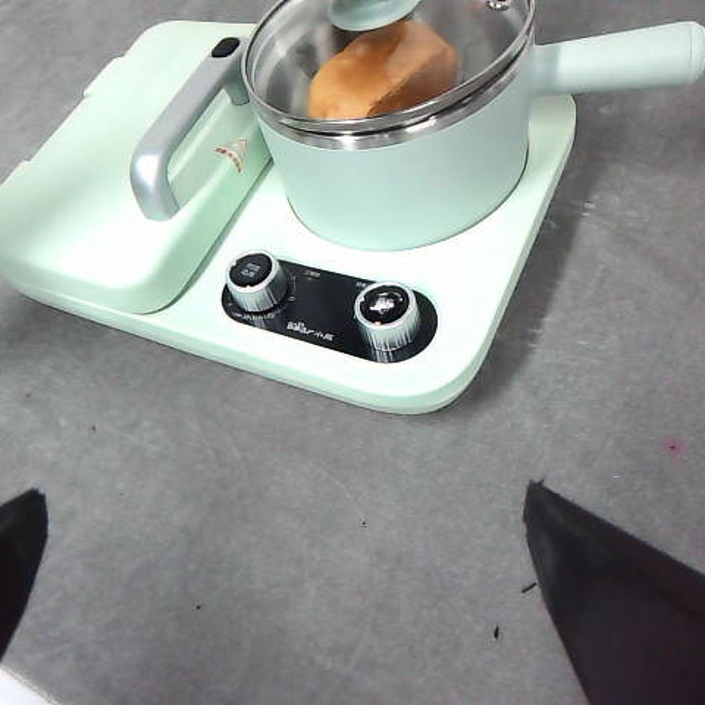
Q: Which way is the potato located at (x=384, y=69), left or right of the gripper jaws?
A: right
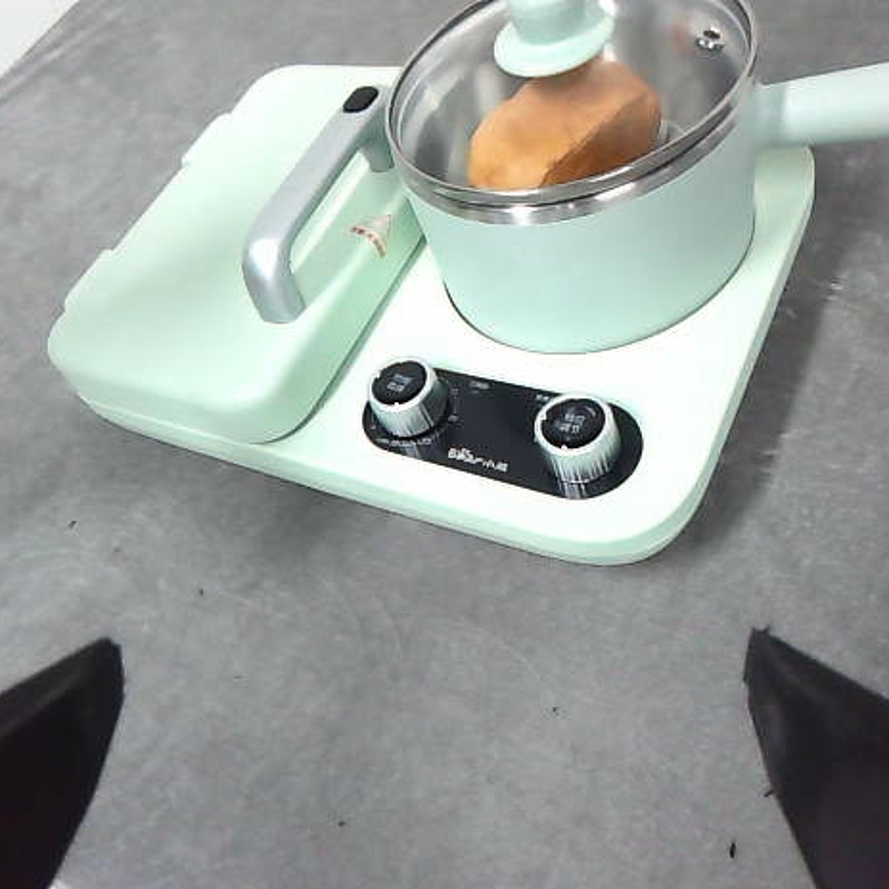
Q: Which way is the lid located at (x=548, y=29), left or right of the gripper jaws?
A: right
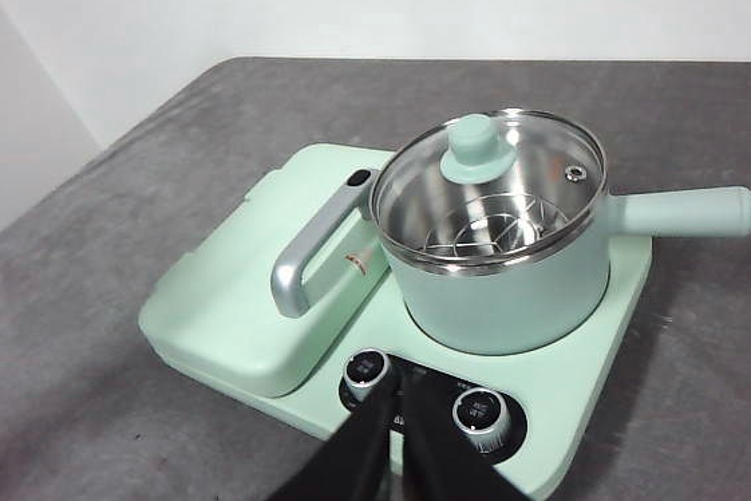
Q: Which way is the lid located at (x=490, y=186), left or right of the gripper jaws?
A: right
